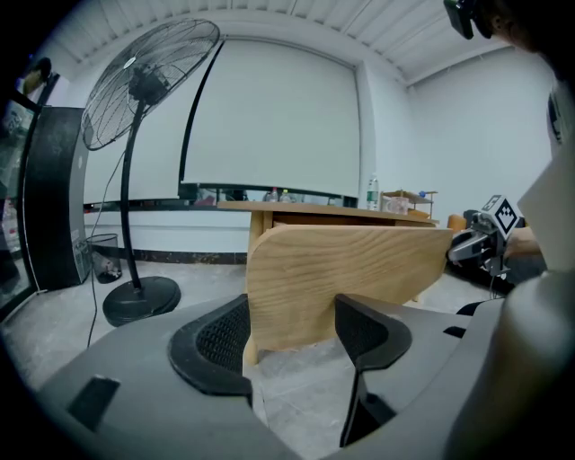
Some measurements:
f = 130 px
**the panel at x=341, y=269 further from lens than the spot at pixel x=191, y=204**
No

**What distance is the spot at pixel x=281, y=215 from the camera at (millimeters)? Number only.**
296

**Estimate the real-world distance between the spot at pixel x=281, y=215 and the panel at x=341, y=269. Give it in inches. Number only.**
8.6

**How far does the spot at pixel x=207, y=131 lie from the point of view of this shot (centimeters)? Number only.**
91.7

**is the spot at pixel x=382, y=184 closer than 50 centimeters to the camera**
No

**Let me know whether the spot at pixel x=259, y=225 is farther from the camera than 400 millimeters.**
No

